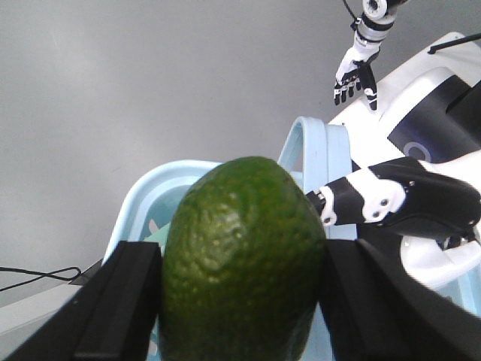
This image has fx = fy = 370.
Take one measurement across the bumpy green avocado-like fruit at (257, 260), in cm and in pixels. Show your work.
Real size ~ 4.8 cm
Opposite edges: (164, 257), (321, 263)
Apparent size = sqrt((321 - 164)**2 + (263 - 257)**2) = 157 px
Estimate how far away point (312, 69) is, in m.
1.285
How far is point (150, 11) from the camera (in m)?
1.395
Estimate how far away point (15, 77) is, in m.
1.292
